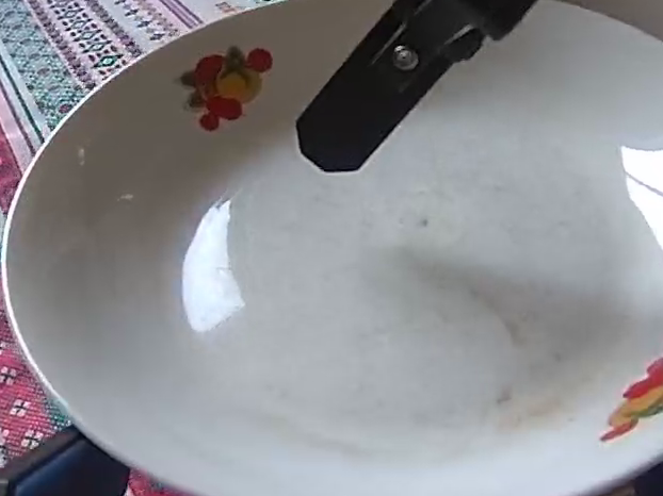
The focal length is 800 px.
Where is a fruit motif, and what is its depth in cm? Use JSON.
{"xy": [223, 81], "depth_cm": 22.5}
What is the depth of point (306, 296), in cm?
18.6
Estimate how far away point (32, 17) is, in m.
0.417
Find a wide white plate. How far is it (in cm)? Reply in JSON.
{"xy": [484, 327], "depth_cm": 17.6}
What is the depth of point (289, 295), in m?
0.186
